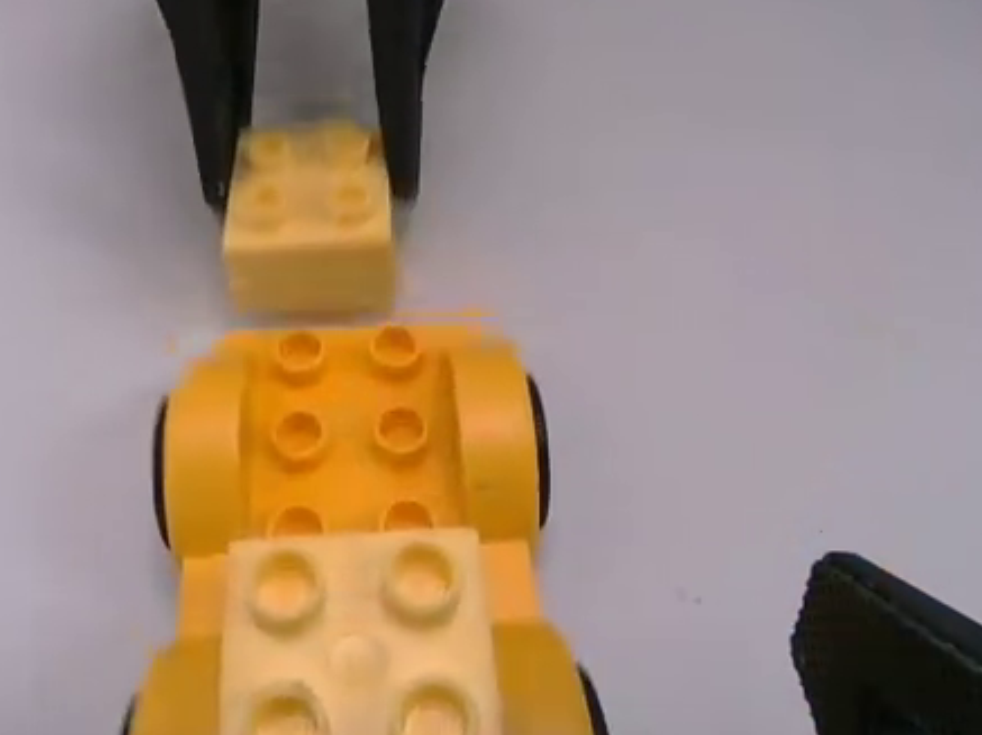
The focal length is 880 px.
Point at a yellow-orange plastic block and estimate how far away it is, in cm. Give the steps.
Position in the image: (306, 246)
Edges: (301, 126), (313, 312)
Size in the image = √((313 − 301)² + (312 − 126)²) = 186 px
Physical size ≈ 3.8 cm
Depth = focal length × physical size ÷ size in the image = 880 × 3.8 ÷ 186 = 18.0 cm
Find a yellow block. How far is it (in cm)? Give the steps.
Position in the image: (383, 428)
Edges: (165, 445), (533, 430)
Size in the image = √((533 − 165)² + (445 − 430)²) = 368 px
Physical size ≈ 5.5 cm
Depth = focal length × physical size ÷ size in the image = 880 × 5.5 ÷ 368 = 13.2 cm
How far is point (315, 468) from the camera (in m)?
0.139
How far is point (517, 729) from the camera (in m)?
0.103
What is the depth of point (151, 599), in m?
0.147
